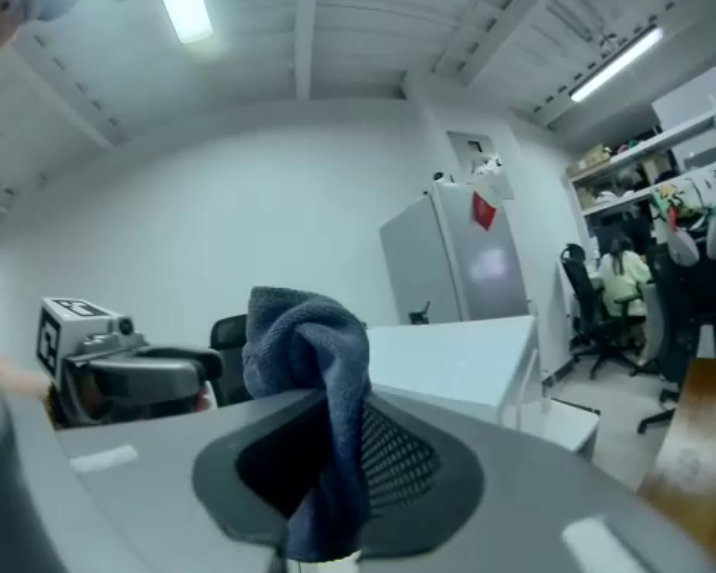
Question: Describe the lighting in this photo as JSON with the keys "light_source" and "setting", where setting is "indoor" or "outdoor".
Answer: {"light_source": "ceiling lights", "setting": "indoor"}

Question: What's the depth of the cloth at (x=313, y=346) in this frame?
Answer: 0.10 meters

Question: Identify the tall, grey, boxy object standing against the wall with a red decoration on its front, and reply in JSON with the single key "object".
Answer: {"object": "refrigerator"}

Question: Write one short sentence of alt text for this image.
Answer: A gripper holds a dark blue cloth in a white-walled workspace, with a person seated in the background.

Question: Can you tell how far the surface at (x=496, y=210) is from the camera?
Answer: 0.98 meters

